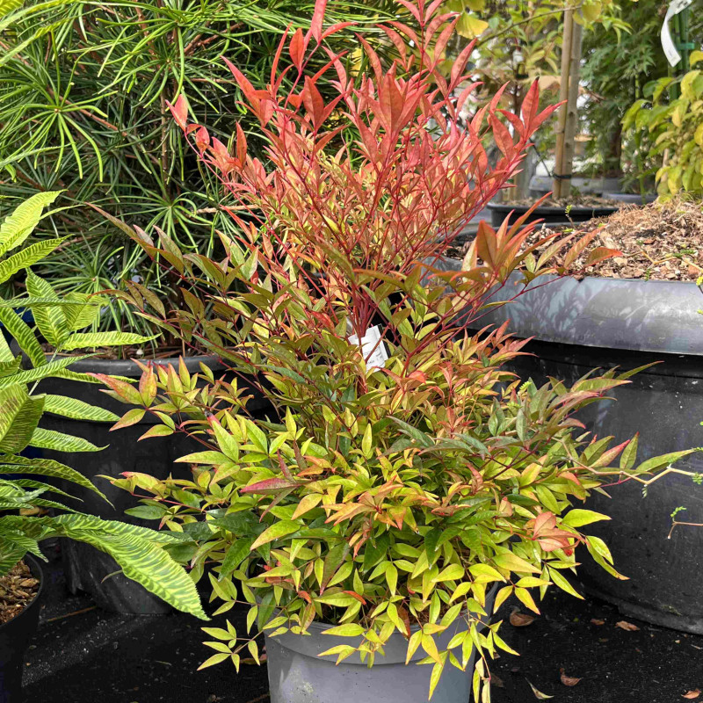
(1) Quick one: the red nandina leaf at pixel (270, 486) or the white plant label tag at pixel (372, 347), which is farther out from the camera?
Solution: It's the white plant label tag.
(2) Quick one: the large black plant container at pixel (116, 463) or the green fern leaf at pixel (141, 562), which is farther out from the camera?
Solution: It's the large black plant container.
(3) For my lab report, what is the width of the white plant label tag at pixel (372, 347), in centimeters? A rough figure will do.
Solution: Best guess: 3 cm.
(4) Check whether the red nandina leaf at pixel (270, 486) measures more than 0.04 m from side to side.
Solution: No.
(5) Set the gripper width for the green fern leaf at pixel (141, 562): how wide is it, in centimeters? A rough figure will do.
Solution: It measures about 4 cm.
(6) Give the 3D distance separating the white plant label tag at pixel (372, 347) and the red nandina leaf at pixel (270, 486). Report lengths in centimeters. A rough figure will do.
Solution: Looks like 26 cm.
